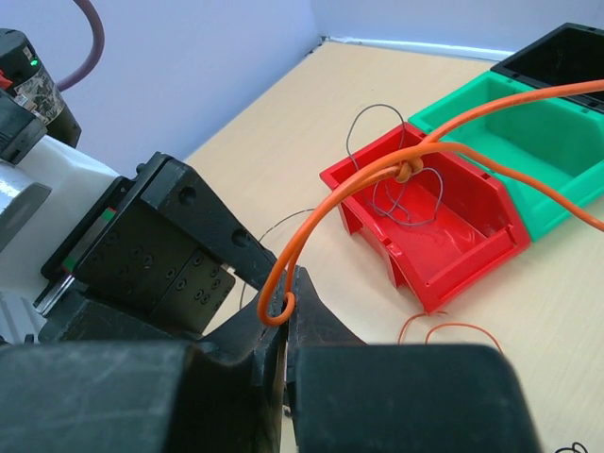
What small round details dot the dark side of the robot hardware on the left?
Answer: Screws and screw holes
Identify the one closer to the camera: the red bin at <373, 231> or point <364, 274>. Answer in a sentence.
Answer: The red bin at <373, 231> is in front.
Looking at this photo, what's the depth of the black bin at <557, 52> in inches? Tell me briefly.
Answer: Roughly 17.7 inches from the viewpoint.
Depth estimate for the green bin at <528, 142>, please. [inches] Answer in a sentence.
Answer: The camera is 16.8 inches from the green bin at <528, 142>.
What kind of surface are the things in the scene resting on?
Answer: A light, wood-coloured tabletop
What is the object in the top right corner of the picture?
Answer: A black plastic bin
